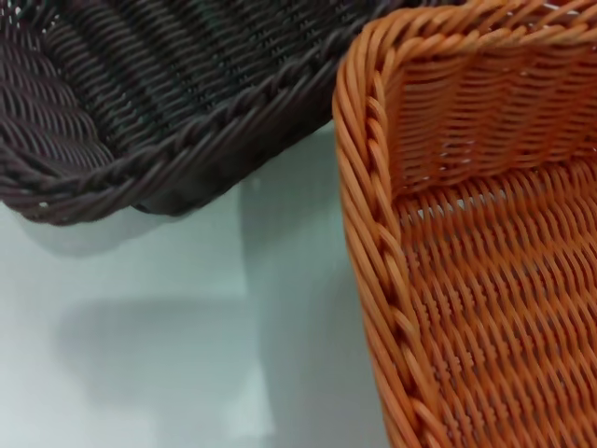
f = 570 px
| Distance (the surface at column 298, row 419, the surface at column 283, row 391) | 17 millimetres |
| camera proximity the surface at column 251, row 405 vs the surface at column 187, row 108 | The surface at column 251, row 405 |
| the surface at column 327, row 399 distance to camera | 316 millimetres |
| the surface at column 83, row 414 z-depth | 321 millimetres |
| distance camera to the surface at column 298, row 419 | 313 millimetres |
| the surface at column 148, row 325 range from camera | 336 millimetres |
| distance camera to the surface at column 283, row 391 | 319 millimetres |
